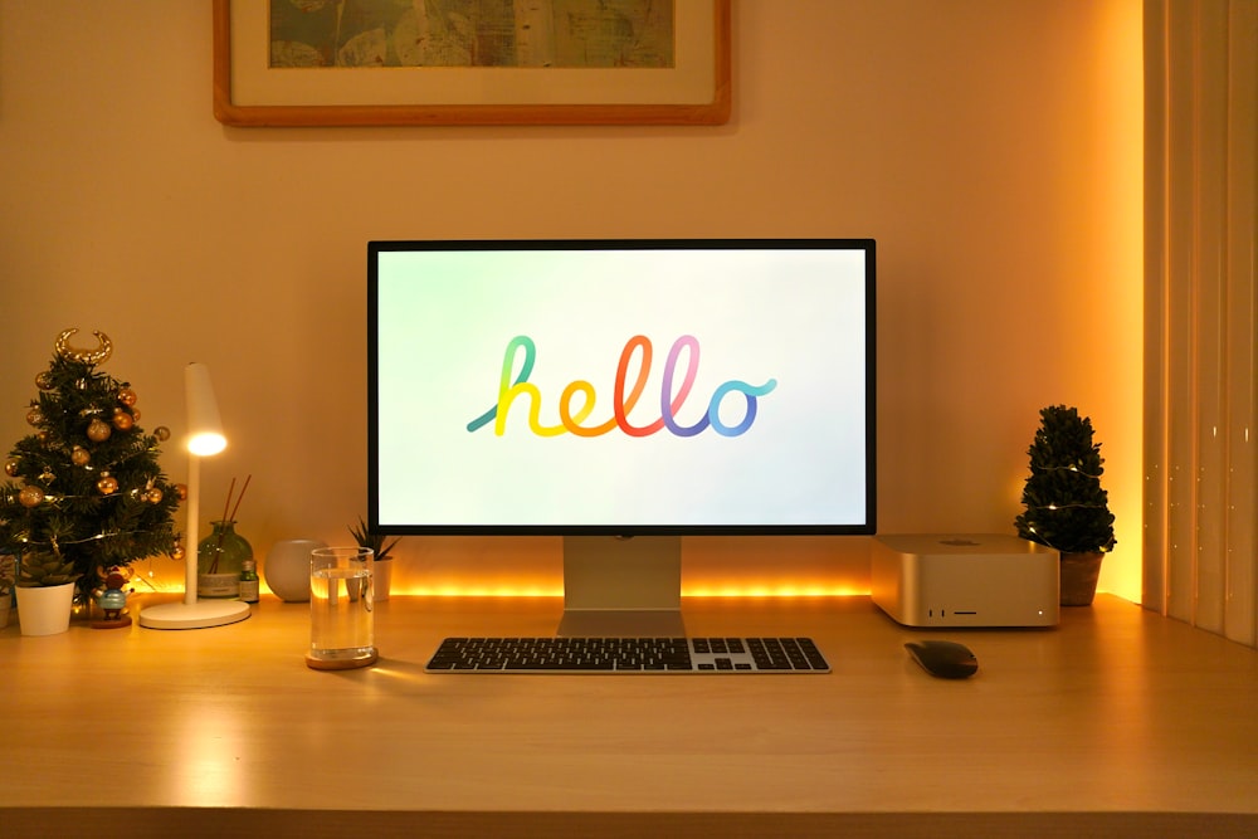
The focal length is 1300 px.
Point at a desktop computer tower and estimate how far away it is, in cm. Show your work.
Position in the image: (966, 579)
Opposite edges: (871, 574), (1059, 586)
Span in pixels = √((1059 - 871)² + (586 - 574)²) = 188 px
Physical span ≈ 21.8 cm
Depth = focal length · physical span / span in pixels = 1300 · 21.8 / 188 = 150.7 cm
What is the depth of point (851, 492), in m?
1.523
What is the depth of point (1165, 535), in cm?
162.5
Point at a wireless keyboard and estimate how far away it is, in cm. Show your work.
Position in the image: (628, 657)
Opposite edges: (435, 657), (828, 664)
Span in pixels = √((828 - 435)² + (664 - 657)²) = 393 px
Physical span ≈ 41.2 cm
Depth = focal length · physical span / span in pixels = 1300 · 41.2 / 393 = 136.3 cm
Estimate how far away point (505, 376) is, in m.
1.528
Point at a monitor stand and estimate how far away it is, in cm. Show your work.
Position in the image: (622, 586)
Opposite edges: (564, 588), (681, 585)
Span in pixels = √((681 - 564)² + (588 - 585)²) = 117 px
Physical span ≈ 14.1 cm
Depth = focal length · physical span / span in pixels = 1300 · 14.1 / 117 = 156.7 cm
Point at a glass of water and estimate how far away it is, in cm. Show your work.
Position in the image: (341, 609)
Opposite edges: (340, 669), (342, 547)
Span in pixels = √((342 - 340)² + (669 - 547)²) = 122 px
Physical span ≈ 12.9 cm
Depth = focal length · physical span / span in pixels = 1300 · 12.9 / 122 = 137.5 cm
